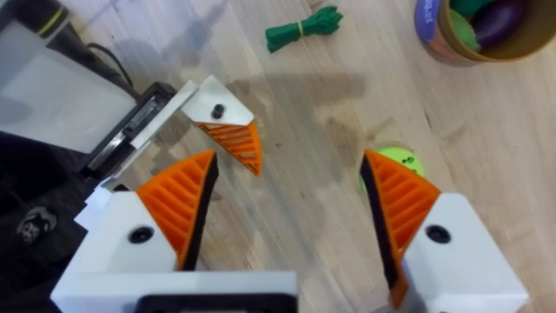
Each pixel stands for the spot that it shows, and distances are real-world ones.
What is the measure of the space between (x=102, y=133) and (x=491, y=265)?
263 mm

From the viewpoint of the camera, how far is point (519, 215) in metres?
0.513

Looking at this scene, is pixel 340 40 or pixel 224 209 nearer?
pixel 340 40

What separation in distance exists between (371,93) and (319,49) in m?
0.097

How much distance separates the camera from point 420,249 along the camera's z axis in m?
0.110

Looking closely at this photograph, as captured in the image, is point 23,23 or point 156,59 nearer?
point 23,23

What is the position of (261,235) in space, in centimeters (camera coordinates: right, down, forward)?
(-3.3, 13.2, 50.6)

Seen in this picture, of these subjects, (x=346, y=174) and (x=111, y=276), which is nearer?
(x=111, y=276)

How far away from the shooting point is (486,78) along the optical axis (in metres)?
0.459

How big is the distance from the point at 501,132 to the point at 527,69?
0.096 metres

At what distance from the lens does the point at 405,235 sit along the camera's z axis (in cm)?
12.3

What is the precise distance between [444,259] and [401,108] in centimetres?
39.2

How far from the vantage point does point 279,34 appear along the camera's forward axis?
41.4cm

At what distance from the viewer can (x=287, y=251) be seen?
0.514m

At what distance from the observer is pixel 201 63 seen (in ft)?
1.442

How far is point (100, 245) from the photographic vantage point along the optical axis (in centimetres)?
11.2

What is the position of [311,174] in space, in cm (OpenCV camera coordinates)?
(4.5, 3.4, 48.4)

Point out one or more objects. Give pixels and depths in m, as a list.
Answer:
- bucket (452, 39): 0.361 m
- green bundled vegetable (303, 25): 0.414 m
